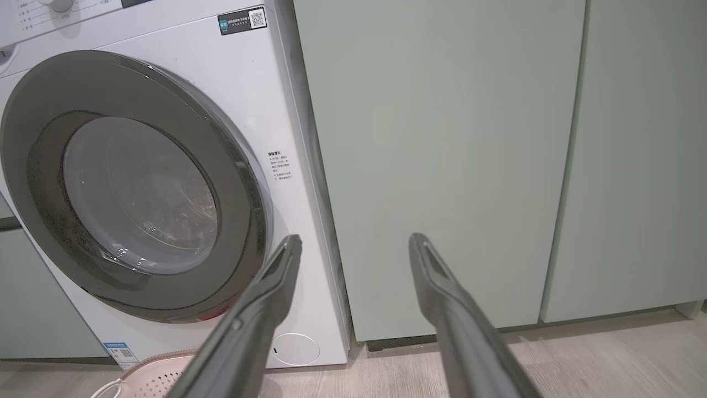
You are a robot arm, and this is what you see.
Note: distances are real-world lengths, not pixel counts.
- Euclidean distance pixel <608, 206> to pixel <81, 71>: 90 centimeters.
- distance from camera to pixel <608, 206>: 50 centimeters.
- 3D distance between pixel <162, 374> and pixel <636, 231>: 106 centimeters.
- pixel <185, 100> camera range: 38 centimeters.
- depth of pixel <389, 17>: 38 centimeters.
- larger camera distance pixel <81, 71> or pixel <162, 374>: Pixel <162, 374>.
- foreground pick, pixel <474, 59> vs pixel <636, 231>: Pixel <474, 59>.
